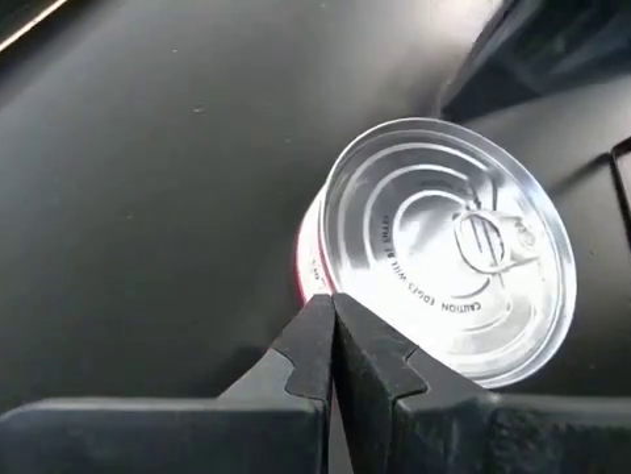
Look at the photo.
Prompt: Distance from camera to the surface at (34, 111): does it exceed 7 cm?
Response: Yes

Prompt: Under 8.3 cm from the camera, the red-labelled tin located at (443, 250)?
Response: No

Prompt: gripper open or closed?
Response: It's closed, with the fingertips together.

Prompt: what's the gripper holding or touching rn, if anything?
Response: Not holding anything; can't tell if it's touching the can

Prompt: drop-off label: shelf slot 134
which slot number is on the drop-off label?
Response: Slot 134

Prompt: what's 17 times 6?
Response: 102

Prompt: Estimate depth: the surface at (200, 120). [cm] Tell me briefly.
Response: About 15.6 cm from the camera.

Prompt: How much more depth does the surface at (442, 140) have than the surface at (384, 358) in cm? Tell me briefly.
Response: Looks like 6.6 cm.

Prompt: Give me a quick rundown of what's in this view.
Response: A silver-lidded can with a pull tab sits on a dark surface, with a bit of red and white label showing on its side. Black gripper fingers come in from the bottom edge. There's a dark angular object at the top right and part of a thin black frame at the right edge.

